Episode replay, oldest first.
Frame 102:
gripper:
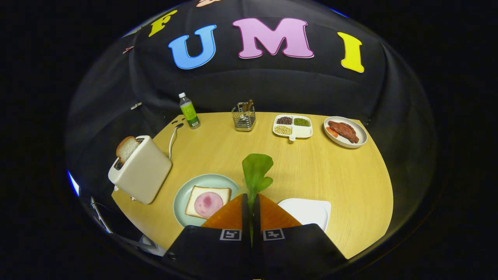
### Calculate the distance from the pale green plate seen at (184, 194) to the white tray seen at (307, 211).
About 31.9cm.

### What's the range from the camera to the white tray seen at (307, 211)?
About 23.5cm.

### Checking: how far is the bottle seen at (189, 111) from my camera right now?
About 54.3cm.

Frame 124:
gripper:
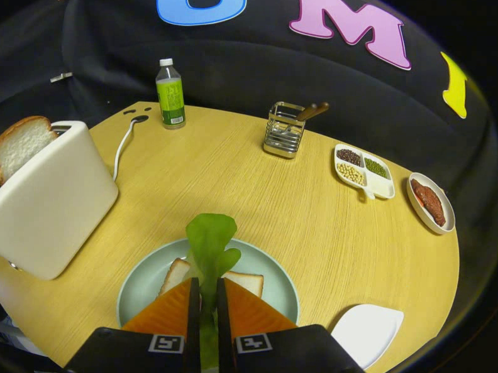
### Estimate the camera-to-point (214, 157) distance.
About 41.6cm.

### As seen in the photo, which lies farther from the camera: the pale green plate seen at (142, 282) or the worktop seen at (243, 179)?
The worktop.

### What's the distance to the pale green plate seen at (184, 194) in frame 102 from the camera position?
About 29.2cm.

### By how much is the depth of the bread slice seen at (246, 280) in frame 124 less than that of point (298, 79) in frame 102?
30.8cm.

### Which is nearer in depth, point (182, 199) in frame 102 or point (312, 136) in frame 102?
Point (182, 199) in frame 102.

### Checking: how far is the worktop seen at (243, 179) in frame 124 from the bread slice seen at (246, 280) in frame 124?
About 21.3cm.

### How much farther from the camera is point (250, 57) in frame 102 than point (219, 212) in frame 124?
17.0cm.

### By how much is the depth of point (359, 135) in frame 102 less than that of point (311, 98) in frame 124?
13.4cm.

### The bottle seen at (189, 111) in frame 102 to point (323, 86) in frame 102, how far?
About 67.7cm.

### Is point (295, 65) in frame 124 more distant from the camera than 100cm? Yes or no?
No.

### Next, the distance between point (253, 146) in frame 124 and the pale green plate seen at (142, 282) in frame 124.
About 38.7cm.

